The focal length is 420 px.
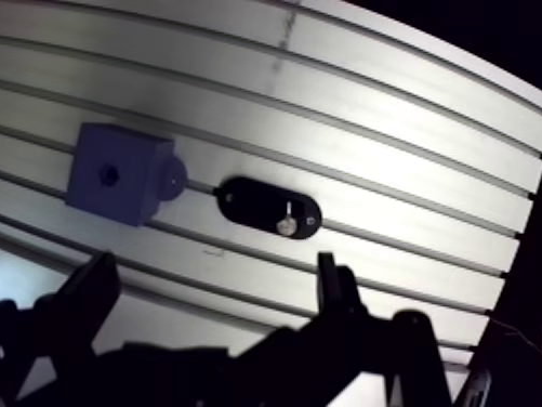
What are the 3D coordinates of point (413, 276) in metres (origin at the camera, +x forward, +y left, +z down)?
(0.428, -0.155, 0.079)

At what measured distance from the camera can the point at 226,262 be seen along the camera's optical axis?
42.1 centimetres

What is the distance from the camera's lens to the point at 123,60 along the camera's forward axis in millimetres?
390

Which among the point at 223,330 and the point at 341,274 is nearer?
the point at 341,274

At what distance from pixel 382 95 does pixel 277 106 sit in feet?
0.347

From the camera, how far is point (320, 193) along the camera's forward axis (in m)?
0.411

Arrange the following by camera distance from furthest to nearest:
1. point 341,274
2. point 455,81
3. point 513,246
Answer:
1. point 513,246
2. point 455,81
3. point 341,274

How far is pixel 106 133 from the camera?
0.329m

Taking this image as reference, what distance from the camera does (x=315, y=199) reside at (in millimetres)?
411

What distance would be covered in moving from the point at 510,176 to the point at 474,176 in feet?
0.151

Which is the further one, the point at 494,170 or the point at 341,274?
the point at 494,170

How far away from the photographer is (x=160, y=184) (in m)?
0.380

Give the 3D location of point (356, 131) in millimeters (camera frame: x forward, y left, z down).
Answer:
(409, -86, -73)

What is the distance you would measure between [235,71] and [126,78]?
11.2 cm

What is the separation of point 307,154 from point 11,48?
1.167 feet

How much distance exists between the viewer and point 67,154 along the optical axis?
40.0 centimetres

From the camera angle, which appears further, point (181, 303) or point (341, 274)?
point (181, 303)

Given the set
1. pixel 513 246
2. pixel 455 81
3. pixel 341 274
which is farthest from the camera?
pixel 513 246

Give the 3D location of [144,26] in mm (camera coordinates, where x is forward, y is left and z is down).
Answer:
(380, 130, -180)

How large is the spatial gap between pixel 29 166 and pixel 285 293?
12.35 inches

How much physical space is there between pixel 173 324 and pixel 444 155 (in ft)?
1.109

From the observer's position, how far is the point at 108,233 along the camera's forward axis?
414 mm

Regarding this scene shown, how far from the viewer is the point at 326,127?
0.400m
